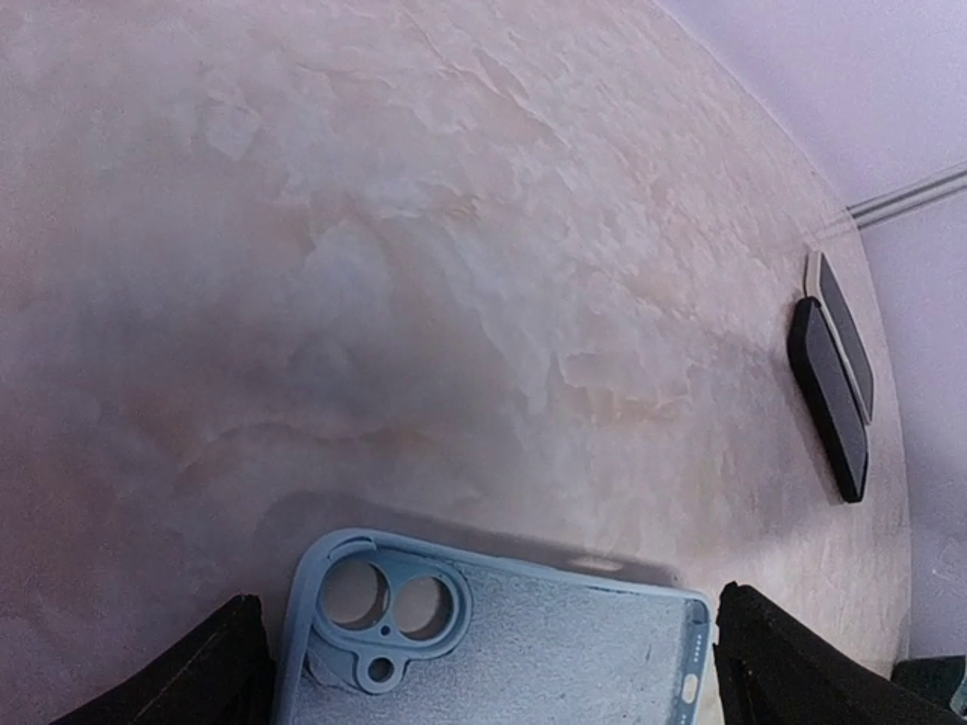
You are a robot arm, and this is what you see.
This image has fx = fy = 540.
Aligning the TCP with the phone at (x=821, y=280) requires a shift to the right.
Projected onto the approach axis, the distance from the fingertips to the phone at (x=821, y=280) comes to 0.28 m.
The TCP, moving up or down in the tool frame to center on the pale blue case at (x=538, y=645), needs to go 0.04 m down.
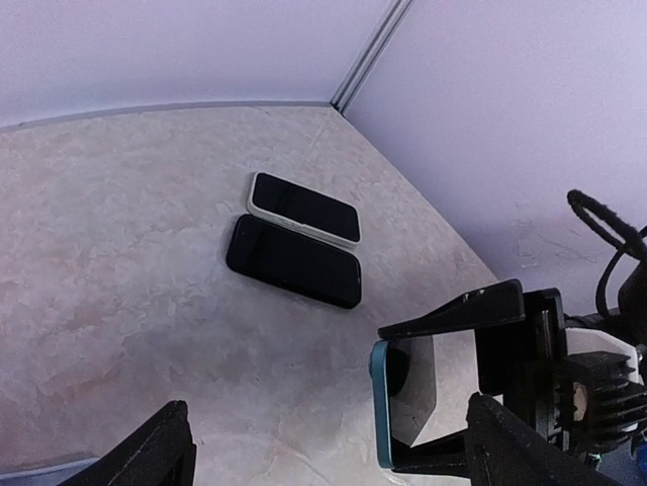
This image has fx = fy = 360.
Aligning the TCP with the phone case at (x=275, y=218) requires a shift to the left.
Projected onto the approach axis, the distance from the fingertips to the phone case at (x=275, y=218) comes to 0.31 m.
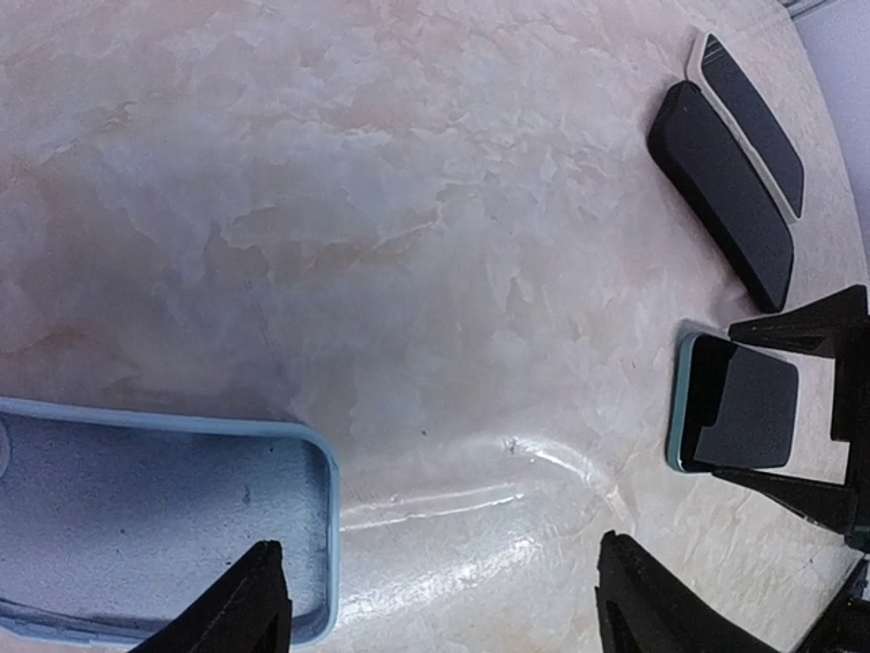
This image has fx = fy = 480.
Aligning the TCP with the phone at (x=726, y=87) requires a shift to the right.
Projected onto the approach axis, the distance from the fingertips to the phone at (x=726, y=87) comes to 0.24 m.
